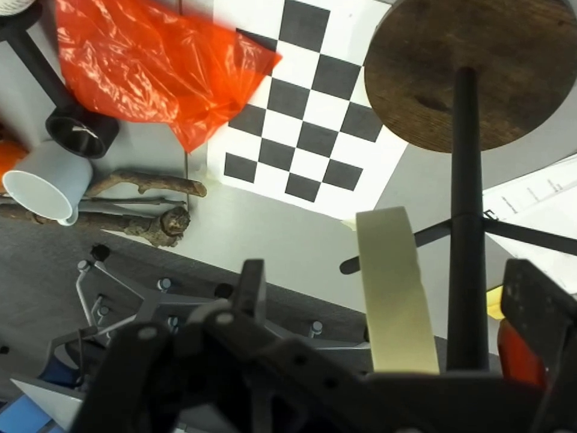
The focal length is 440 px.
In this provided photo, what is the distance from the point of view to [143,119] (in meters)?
0.485

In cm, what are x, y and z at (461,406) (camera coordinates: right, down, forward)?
(3.4, 3.8, 8.7)

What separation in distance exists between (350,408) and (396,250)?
0.421 ft

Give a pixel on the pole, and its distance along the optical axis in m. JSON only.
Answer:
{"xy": [466, 180], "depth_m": 0.281}

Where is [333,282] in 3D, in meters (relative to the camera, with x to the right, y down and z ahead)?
(0.071, 0.103, 0.686)

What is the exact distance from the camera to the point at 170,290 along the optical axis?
2.394m

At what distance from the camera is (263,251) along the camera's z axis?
66.8 cm

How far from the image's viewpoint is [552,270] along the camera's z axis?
20.93 inches

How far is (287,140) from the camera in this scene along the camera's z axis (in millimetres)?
490

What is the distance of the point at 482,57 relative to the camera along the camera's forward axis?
354mm

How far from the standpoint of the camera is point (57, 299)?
2940 millimetres

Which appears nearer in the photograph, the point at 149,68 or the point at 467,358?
the point at 467,358

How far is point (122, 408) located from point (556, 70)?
0.388 meters

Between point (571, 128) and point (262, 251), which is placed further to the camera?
point (262, 251)

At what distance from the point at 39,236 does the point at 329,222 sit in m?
2.228

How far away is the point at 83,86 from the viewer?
1.549ft

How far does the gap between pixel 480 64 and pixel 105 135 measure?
399 millimetres
